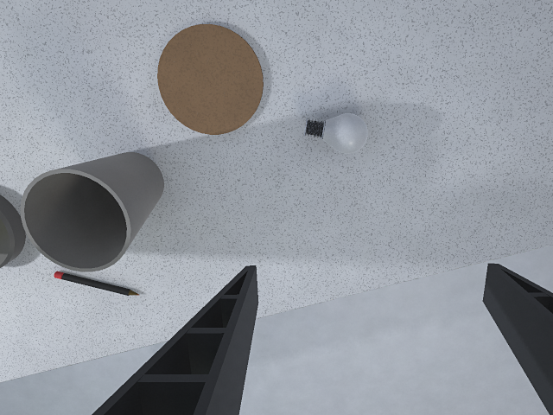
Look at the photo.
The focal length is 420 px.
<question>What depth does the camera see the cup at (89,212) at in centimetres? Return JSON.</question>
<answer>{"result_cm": 39.1}</answer>
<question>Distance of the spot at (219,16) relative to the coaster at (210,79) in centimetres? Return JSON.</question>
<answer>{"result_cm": 5.2}</answer>
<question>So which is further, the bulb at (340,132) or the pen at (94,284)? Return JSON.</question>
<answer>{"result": "pen"}</answer>
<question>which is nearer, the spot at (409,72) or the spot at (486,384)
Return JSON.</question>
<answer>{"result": "spot at (409,72)"}</answer>
